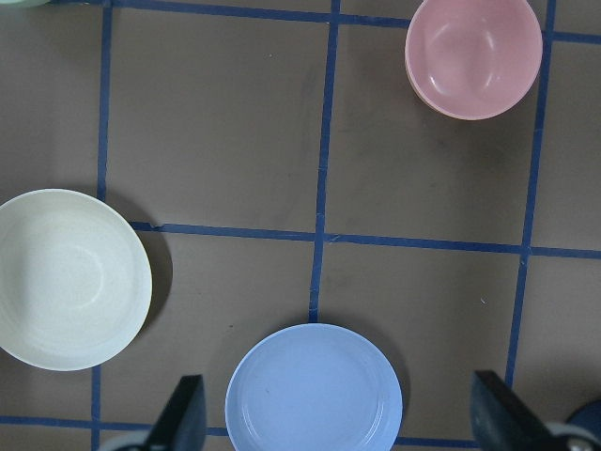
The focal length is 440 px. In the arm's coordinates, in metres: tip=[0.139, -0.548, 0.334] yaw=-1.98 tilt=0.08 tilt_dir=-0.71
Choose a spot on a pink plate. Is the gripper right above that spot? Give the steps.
Pink plate: at (472, 51)
Where the gripper would land: (307, 265)
Offset right in the picture ≈ 0.183 m
Offset up in the picture ≈ 0.232 m
Picture right, in the arm's axes = (cos(yaw), sin(yaw)) = (cos(-1.98), sin(-1.98)) = (-0.398, -0.917)
Picture up, in the arm's axes = (-sin(yaw), cos(yaw)) = (0.917, -0.398)
Move = offset right × picture right + offset up × picture up = 0.183 × (-0.398, -0.917) + 0.232 × (0.917, -0.398) = (0.140, -0.260) m
Target = tip + move = (0.139, -0.548) + (0.140, -0.260) = (0.279, -0.808) m
Length of the move = √(0.140² + (-0.260)²) = 0.295 m
Lined up (within 0.02 m)? 0.295 ≥ 0.02, so no
